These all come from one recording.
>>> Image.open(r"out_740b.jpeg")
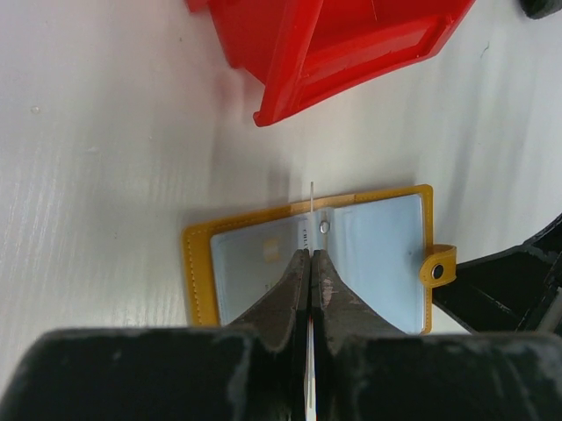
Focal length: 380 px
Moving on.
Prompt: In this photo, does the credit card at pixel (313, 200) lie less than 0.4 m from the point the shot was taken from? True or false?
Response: true

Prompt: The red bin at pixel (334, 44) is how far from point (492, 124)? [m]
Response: 0.215 m

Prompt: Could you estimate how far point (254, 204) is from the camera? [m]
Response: 0.187 m

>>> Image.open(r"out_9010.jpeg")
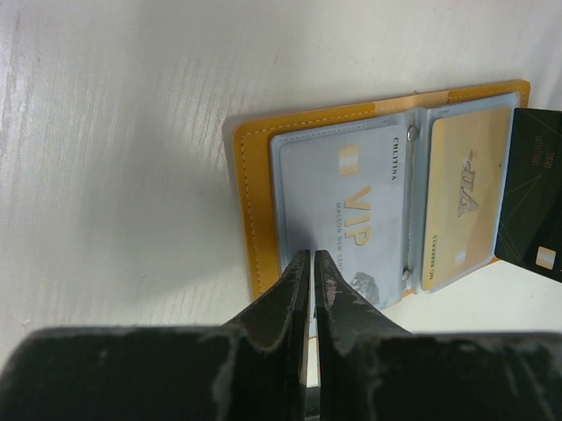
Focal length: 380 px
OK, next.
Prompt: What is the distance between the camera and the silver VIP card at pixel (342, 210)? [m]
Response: 0.150 m

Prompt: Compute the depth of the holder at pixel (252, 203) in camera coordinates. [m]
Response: 0.138 m

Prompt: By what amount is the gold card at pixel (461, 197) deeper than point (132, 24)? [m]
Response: 0.064 m

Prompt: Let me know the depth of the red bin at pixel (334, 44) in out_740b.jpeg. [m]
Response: 0.148 m

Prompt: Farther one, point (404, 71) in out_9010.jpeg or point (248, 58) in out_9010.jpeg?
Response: point (404, 71) in out_9010.jpeg

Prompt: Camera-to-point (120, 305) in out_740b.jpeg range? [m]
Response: 0.160 m

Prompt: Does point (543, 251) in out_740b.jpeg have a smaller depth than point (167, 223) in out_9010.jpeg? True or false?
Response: false

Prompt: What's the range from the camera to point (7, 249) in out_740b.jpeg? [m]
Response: 0.138 m

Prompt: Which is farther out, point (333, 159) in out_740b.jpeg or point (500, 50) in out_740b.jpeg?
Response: point (500, 50) in out_740b.jpeg

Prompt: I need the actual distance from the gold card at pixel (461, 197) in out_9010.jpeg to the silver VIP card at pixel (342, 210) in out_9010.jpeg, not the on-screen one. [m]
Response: 0.065 m

